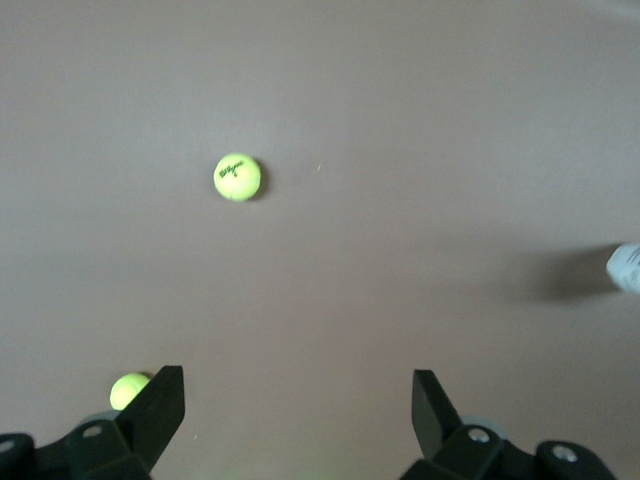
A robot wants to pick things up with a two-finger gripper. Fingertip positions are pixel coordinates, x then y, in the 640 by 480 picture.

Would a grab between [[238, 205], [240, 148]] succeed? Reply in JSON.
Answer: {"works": true}

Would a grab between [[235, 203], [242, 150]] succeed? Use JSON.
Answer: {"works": true}

